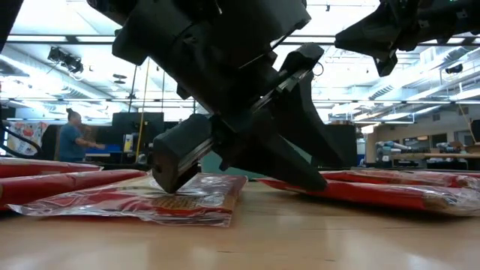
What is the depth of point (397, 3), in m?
0.306
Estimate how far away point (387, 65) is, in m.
0.384
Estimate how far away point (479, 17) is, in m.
0.302
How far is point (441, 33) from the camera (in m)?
0.319
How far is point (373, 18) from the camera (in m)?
0.330
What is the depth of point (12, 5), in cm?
35.0
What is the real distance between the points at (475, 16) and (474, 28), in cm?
2.1
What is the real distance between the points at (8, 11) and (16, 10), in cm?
1.0
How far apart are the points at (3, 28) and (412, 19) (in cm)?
55.8
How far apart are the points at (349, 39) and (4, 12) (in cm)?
48.8
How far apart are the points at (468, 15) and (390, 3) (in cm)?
9.5
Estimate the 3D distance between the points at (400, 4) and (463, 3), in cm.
7.4
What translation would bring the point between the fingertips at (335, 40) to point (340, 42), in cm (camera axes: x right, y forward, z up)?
0.9, 0.3, -0.1
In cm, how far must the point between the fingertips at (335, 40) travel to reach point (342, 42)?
1.1
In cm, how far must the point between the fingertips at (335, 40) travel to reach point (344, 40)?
1.5
